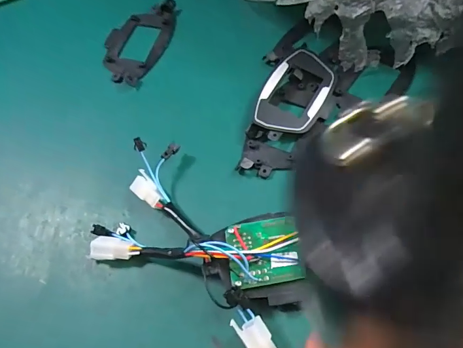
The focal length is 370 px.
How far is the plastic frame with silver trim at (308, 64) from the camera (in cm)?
35.9
